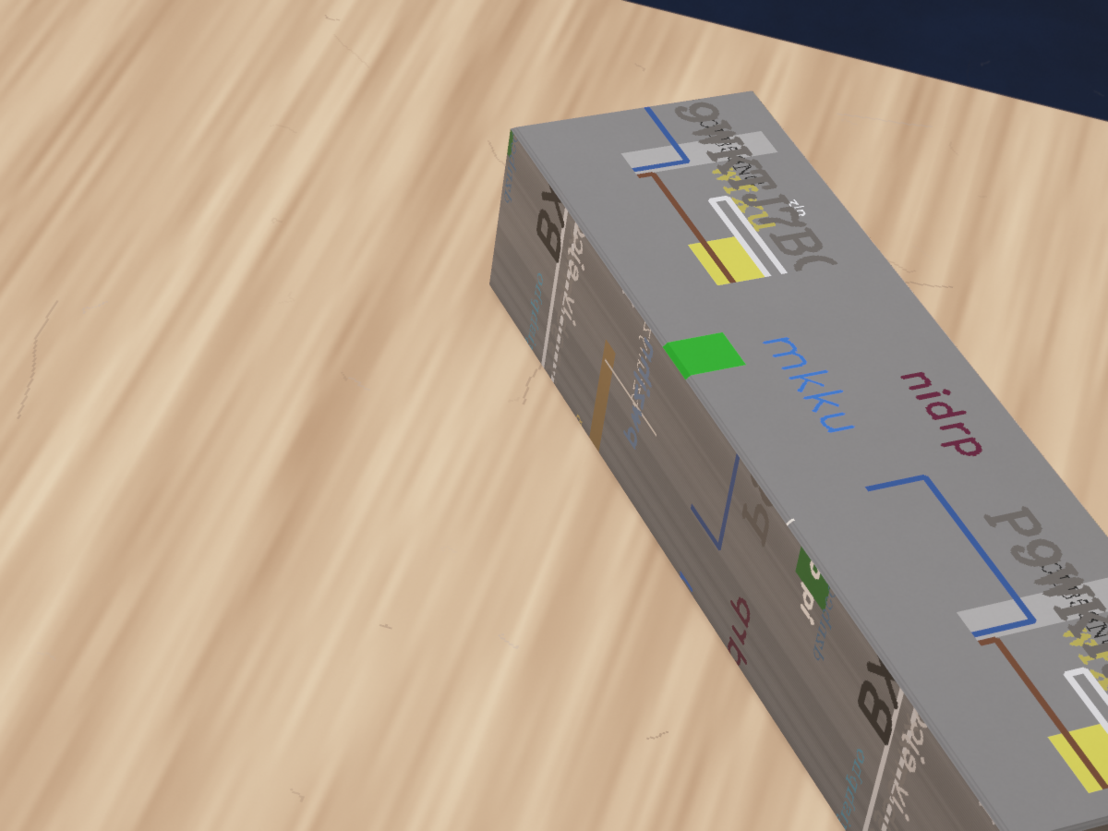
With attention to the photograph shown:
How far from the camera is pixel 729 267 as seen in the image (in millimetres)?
560

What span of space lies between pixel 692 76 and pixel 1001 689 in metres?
0.217

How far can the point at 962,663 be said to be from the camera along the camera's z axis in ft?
1.610

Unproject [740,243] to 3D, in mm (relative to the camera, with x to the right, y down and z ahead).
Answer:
(32, -30, 566)

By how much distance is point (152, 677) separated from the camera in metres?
0.520

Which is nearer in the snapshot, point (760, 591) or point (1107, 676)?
point (1107, 676)

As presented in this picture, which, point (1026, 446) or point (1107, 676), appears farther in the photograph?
point (1026, 446)

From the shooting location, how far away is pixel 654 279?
0.555 meters

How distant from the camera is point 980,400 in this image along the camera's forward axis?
0.540m

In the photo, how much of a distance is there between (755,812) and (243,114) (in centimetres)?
19.9

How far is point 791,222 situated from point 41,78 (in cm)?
16.1

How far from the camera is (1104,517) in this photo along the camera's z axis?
579mm

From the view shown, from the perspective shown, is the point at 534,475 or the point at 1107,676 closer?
the point at 1107,676

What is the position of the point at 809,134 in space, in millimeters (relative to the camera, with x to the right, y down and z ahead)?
(51, -56, 660)

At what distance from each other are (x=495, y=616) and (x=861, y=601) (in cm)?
7.0

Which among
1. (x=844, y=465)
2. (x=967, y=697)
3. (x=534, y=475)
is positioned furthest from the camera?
(x=534, y=475)

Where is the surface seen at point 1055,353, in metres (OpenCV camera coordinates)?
(0.094, -0.012, 0.614)

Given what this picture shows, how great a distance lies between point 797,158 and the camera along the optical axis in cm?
58.8

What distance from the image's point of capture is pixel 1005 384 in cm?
60.4

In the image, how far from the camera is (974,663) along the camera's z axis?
0.491m

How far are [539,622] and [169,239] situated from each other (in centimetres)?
11.7

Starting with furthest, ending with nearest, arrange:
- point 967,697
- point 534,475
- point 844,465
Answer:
point 534,475
point 844,465
point 967,697

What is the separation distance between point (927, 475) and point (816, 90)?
167 mm
